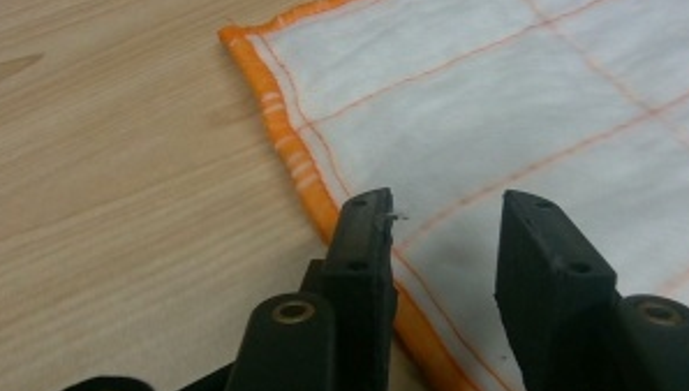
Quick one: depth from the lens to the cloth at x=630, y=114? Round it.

approx. 14 centimeters

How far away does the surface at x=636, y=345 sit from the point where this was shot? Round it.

approx. 6 centimeters

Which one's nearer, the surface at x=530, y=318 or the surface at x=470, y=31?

the surface at x=530, y=318

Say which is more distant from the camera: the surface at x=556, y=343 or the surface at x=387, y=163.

the surface at x=387, y=163

